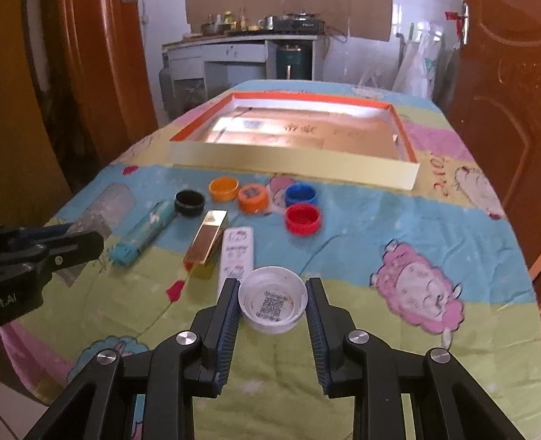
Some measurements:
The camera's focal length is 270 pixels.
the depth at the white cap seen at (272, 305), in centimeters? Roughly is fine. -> The depth is 11 cm.
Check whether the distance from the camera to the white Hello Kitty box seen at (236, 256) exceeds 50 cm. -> No
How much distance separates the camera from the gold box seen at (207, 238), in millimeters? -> Its depth is about 207 mm.
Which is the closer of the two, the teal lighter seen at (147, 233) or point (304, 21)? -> Looks like the teal lighter seen at (147, 233).
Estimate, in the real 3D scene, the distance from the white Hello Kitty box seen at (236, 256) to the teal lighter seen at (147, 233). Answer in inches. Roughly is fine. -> 4 in
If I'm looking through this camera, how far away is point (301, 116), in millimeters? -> Depth: 426 mm.
